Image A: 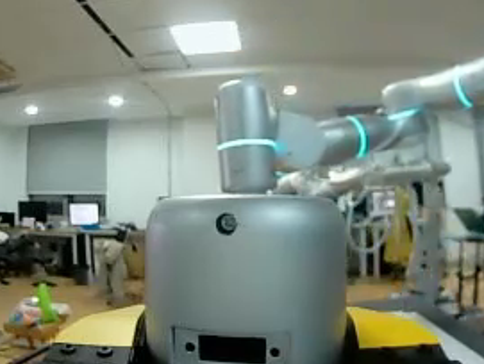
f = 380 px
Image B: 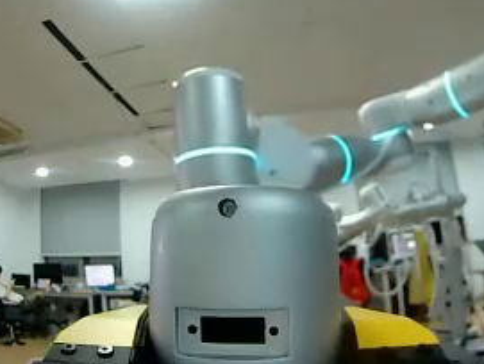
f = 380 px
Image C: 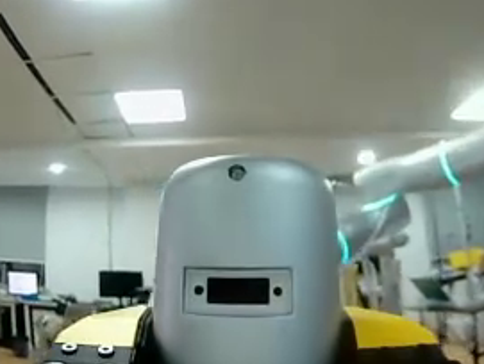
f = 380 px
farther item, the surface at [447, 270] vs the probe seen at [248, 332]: the surface at [447, 270]
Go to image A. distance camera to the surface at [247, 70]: 14 feet
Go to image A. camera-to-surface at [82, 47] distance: 11 feet
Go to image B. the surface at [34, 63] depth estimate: 9 feet
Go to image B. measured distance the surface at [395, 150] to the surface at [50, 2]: 8 feet
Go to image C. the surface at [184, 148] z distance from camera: 14 feet
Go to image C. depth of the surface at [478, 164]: 2 feet
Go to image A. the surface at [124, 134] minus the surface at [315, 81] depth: 3 feet
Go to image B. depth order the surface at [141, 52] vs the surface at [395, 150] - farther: the surface at [141, 52]
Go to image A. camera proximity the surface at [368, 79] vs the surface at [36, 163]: the surface at [368, 79]
